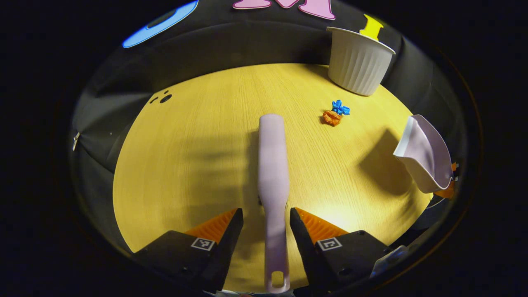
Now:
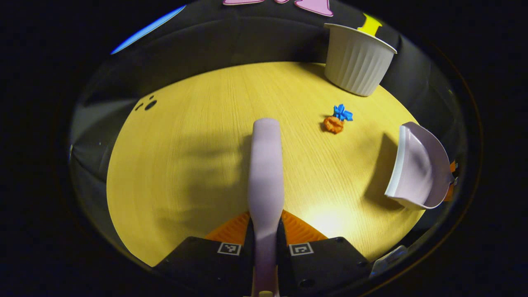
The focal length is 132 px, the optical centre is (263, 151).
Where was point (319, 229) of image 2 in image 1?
[317, 211]
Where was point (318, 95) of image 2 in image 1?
[320, 93]
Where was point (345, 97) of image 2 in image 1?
[347, 96]
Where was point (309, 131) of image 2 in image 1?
[310, 123]
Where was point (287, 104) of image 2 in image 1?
[291, 101]
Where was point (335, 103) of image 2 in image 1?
[334, 99]
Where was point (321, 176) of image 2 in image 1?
[318, 161]
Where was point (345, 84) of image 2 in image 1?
[346, 84]
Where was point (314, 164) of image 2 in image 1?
[313, 151]
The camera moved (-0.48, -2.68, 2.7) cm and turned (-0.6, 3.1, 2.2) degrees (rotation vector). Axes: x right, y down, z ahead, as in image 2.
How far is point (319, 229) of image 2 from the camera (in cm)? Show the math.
In image 1: (317, 211)
Lens distortion: too large to triangulate
Depth by eye ≈ 13.1 cm
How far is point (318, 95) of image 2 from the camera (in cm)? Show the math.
In image 1: (320, 93)
Lens distortion: too large to triangulate
Depth by eye ≈ 26.0 cm
